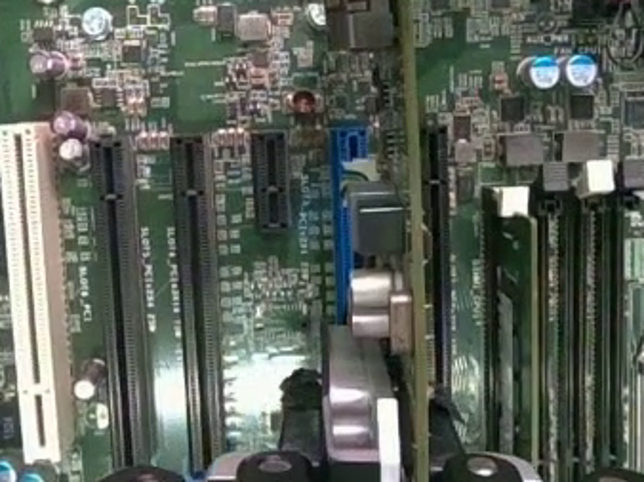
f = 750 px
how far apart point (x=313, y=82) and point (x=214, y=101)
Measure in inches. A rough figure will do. Roughly 1 in in a straight line.
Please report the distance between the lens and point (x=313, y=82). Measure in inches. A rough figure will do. Estimated at 8 in.
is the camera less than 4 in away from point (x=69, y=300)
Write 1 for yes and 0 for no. 0
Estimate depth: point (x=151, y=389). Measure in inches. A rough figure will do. That's 8 in.
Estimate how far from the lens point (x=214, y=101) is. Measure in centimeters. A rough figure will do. About 19 cm from the camera.
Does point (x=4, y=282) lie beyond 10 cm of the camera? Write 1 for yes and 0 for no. 1
